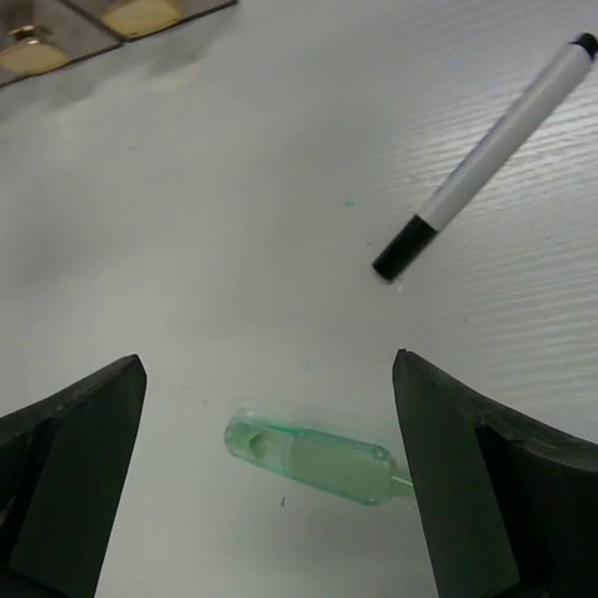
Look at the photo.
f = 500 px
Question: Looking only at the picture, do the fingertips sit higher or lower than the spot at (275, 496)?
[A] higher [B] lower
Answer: A

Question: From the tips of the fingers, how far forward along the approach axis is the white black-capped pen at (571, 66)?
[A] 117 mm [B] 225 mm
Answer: A

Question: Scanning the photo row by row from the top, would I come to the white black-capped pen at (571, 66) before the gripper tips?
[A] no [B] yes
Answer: B

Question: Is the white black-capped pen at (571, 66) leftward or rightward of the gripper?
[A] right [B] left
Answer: A

